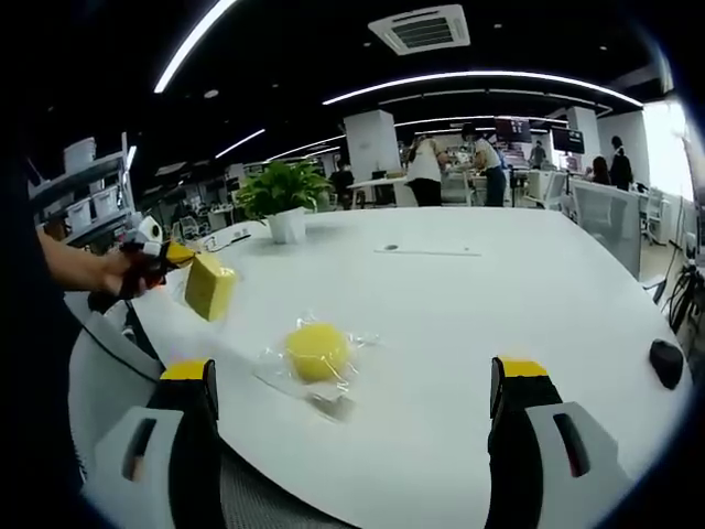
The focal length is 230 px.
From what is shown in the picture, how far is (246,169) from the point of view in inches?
228.68

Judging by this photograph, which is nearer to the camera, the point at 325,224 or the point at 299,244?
the point at 299,244

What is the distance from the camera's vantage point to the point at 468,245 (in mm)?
650

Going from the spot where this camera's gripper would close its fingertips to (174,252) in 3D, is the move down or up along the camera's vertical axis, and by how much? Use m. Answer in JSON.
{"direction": "up", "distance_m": 0.068}

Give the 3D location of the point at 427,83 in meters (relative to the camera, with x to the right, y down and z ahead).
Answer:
(1.422, -3.414, 3.333)

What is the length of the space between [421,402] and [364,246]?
0.608 meters

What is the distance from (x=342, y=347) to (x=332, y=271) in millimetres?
348

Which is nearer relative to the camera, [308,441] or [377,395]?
[308,441]

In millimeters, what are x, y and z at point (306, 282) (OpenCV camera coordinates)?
(-116, 54, 562)

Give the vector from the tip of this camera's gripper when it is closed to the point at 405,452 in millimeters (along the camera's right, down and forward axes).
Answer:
(36, 120, 27)

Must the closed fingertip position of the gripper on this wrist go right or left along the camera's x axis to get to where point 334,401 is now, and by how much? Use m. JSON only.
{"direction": "left", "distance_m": 0.033}

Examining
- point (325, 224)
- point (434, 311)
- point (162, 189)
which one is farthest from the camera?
point (162, 189)

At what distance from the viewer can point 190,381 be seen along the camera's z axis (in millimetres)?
71

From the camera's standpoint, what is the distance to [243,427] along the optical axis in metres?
0.191

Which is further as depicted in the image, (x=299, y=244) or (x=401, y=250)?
(x=299, y=244)

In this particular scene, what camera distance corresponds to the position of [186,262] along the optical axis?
0.990 ft

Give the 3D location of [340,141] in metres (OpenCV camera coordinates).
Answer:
(-0.337, -3.106, 5.490)

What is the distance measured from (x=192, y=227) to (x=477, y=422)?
20.516 ft

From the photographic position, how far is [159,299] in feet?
1.893

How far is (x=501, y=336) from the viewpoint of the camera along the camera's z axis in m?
0.271

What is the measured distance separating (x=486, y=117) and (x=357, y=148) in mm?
3389

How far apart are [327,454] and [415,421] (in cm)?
9.3

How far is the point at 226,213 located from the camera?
17.771ft

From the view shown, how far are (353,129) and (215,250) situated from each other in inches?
200.64

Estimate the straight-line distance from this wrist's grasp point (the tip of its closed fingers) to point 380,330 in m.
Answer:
0.228

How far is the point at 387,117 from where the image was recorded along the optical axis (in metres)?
4.827

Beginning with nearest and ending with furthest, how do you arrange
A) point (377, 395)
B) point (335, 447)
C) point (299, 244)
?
1. point (335, 447)
2. point (377, 395)
3. point (299, 244)
